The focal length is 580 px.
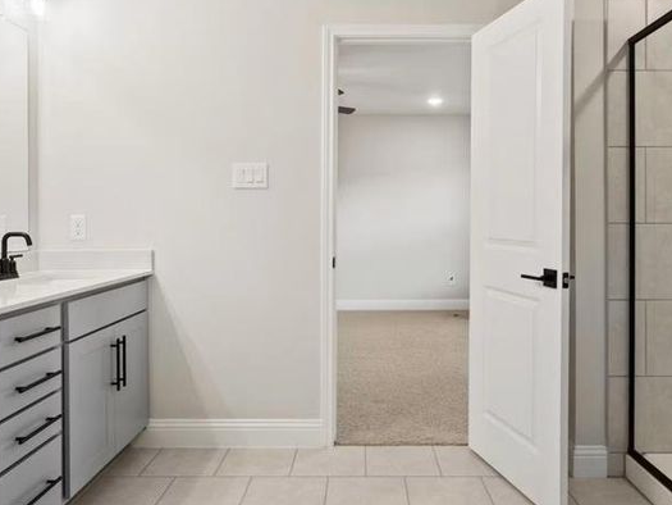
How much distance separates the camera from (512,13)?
7.75ft

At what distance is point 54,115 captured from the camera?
2.91m

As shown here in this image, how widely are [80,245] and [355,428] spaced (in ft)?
5.55

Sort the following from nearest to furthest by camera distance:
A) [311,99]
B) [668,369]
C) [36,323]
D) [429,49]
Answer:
[36,323]
[668,369]
[311,99]
[429,49]

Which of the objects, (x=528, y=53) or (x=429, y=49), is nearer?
(x=528, y=53)

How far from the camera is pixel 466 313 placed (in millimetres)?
6782

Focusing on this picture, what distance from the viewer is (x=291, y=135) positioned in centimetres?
285

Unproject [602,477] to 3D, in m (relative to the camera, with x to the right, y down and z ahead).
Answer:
(1.18, 0.99, 2.57)

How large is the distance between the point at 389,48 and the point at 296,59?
1792mm

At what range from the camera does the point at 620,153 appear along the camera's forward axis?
2488 mm

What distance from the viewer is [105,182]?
2924 millimetres

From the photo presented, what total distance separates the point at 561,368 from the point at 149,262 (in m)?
1.96

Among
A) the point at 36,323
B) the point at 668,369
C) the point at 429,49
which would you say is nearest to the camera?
the point at 36,323

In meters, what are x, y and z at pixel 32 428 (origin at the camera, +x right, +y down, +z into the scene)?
(-0.97, 0.56, 1.97)

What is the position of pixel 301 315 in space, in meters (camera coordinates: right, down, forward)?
(-0.16, 0.31, 2.91)

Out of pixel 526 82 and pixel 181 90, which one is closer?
pixel 526 82

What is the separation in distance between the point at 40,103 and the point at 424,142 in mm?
4969

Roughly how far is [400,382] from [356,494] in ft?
5.34

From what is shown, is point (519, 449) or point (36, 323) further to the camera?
point (519, 449)

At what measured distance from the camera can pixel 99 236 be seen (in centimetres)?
294

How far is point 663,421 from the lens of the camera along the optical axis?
2.41 m

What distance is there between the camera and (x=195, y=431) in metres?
2.97

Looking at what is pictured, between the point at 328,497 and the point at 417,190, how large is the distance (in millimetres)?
5163
